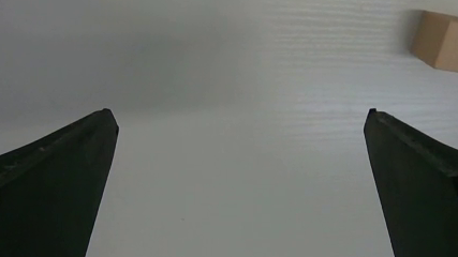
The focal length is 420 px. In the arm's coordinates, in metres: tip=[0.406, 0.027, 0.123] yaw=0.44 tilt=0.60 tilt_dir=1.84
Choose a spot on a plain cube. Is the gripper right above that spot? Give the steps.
Plain cube: pixel (449, 43)
Going straight down, the gripper lands at: (223, 47)
Offset right in the image ≈ 0.130 m
Offset up in the image ≈ 0.004 m
Image right, in the arm's axes = (cos(yaw), sin(yaw)) = (cos(0.44), sin(0.44)) = (0.905, 0.426)
Image up, in the arm's axes = (-sin(yaw), cos(yaw)) = (-0.426, 0.905)
Move = offset right * image right + offset up * image up = 0.130 * (0.905, 0.426) + 0.004 * (-0.426, 0.905) = (0.116, 0.059) m
Target = tip + move = (0.406, 0.027) + (0.116, 0.059) = (0.522, 0.086) m
Distance to move = sqrt(0.116^2 + 0.059^2) = 0.130 m
Lined up (within 0.02 m)? 0.130 >= 0.02, so no
